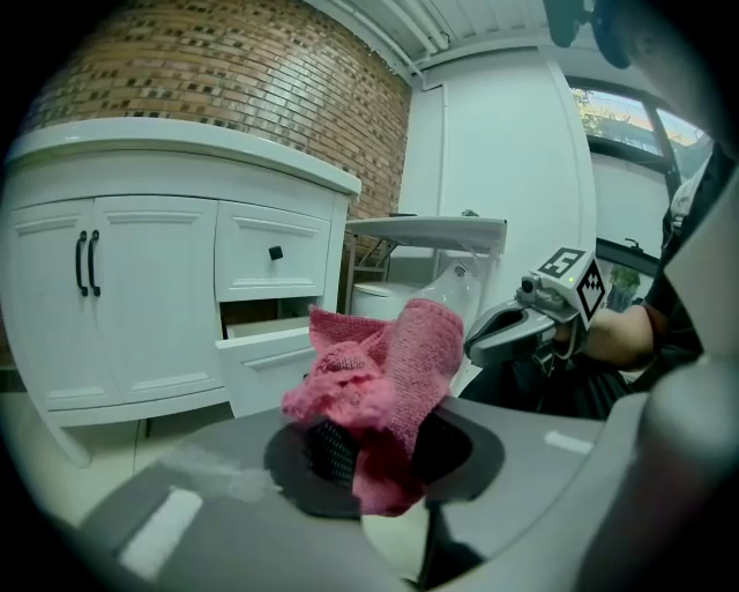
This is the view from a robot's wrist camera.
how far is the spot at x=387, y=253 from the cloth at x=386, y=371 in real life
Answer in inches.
46 inches

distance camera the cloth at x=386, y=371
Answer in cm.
7 centimetres

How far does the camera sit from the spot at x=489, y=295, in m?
0.57 metres

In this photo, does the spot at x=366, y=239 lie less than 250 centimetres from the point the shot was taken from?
yes

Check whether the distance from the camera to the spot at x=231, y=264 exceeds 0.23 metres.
yes

